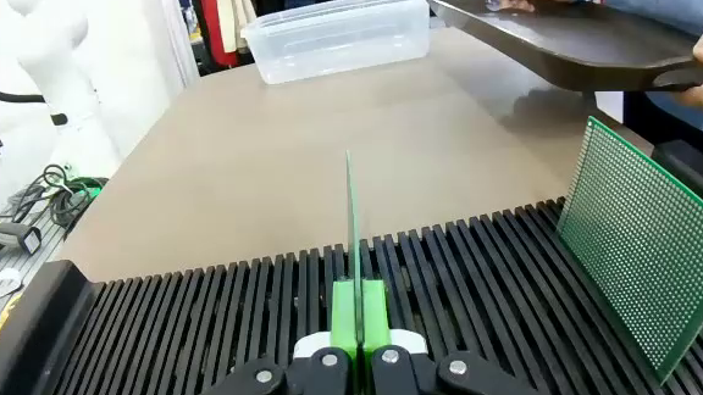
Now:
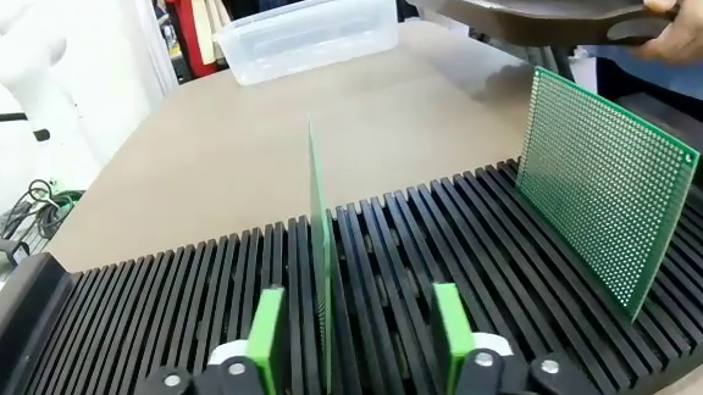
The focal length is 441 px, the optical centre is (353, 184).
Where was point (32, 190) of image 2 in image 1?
[46, 174]
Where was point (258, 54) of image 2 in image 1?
[285, 53]
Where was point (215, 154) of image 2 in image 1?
[241, 158]
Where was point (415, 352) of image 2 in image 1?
out of view
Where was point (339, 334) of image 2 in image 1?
hidden
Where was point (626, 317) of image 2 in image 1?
[656, 379]
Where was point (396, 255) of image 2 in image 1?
[435, 293]
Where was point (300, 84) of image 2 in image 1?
[328, 88]
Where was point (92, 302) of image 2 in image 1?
[116, 318]
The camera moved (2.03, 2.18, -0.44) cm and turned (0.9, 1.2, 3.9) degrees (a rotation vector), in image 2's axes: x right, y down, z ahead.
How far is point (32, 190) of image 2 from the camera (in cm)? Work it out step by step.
Same point in image 1: (46, 174)
Lens distortion: too large to triangulate
Depth by eye ≈ 72.5 cm
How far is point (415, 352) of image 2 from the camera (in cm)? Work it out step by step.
Same point in image 1: out of view, so can't triangulate
Depth by eye ≈ 17.0 cm
